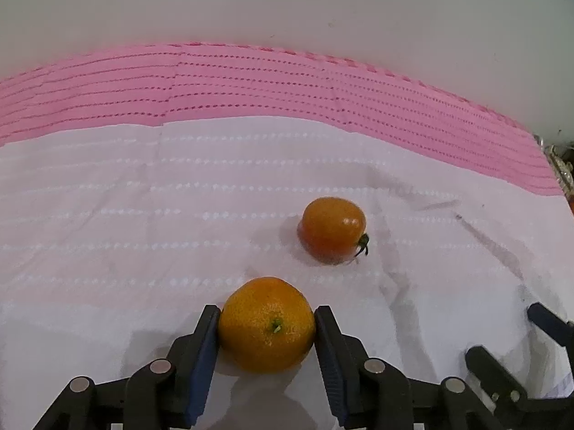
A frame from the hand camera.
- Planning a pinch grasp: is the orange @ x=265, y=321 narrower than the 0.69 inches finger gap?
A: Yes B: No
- B
